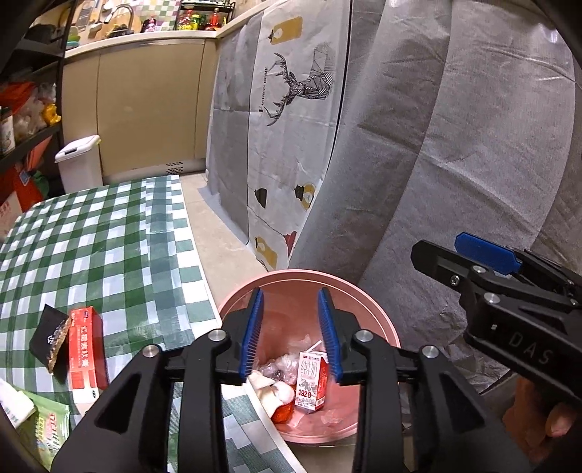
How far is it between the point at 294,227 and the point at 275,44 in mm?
463

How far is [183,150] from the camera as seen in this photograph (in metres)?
1.066

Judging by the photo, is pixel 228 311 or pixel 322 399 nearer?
pixel 228 311

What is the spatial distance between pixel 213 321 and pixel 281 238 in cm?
39.1

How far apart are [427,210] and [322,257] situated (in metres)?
0.185

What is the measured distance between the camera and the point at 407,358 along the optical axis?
0.065m

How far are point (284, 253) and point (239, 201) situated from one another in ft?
0.951

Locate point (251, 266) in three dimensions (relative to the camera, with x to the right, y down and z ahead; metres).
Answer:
(-0.132, 0.096, 0.723)

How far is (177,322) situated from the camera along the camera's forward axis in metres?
0.201

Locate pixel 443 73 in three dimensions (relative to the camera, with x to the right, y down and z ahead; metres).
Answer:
(0.197, -0.214, 0.180)

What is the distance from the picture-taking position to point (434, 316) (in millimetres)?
252

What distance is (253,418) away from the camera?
0.142 meters

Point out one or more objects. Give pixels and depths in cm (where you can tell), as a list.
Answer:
- black packet (49, 337)
- checked table (109, 233): 27.7 cm
- red box (86, 349)

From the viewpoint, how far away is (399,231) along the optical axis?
0.988 ft

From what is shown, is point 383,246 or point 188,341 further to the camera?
point 383,246

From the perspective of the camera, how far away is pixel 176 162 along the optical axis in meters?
1.085

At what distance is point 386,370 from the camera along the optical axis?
2.23 inches

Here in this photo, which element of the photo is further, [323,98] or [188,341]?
[323,98]
